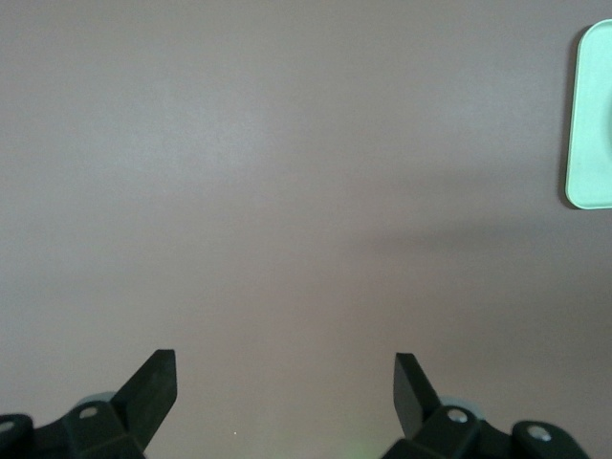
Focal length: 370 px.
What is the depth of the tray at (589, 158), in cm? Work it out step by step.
Actual size ≈ 25.8 cm
Edges: (589, 29), (589, 208)
Size in the image = 208 - 29 = 179 px
Distance = focal length × actual size / size in the image = 370 × 25.8 / 179 = 53.3 cm
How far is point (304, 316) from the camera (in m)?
0.624
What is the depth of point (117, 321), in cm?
63.7
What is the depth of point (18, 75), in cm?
56.2
